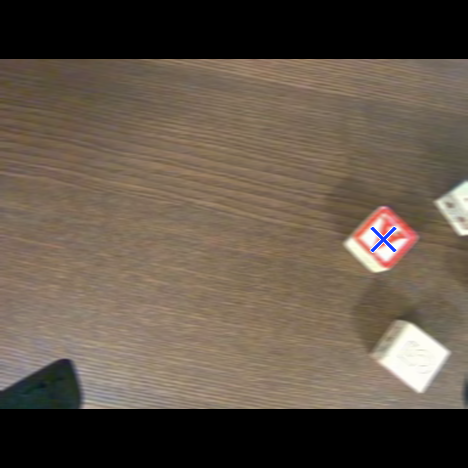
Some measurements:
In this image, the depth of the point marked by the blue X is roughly 24.4 centimetres.
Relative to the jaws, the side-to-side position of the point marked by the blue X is 6.7 centimetres to the right.
